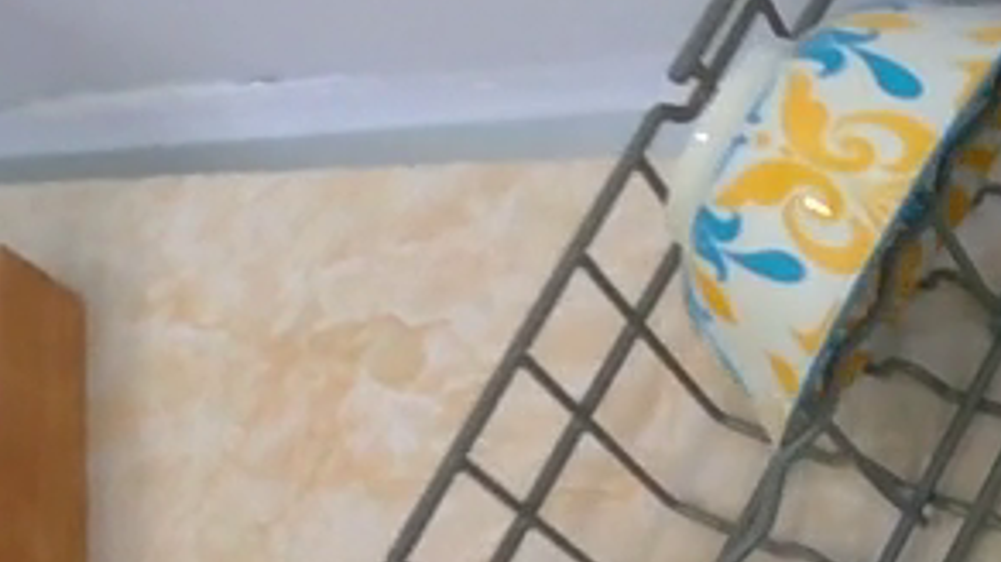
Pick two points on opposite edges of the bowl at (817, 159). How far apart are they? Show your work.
Physical span ≈ 8.8 cm
Edge pixels: (709, 343), (943, 0)
Apparent span = √((943 − 709)² + (343 − 0)²) = 415 px
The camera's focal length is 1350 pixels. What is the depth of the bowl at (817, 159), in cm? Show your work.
Depth = focal length × physical span ÷ apparent span = 1350 × 8.8 ÷ 415 = 28.6 cm
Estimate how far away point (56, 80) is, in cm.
63.4
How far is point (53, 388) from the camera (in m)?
0.53
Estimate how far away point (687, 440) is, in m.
0.40
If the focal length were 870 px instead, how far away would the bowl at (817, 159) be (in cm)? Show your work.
Depth = focal length × physical span ÷ apparent span = 870 × 8.8 ÷ 415 = 18.4 cm
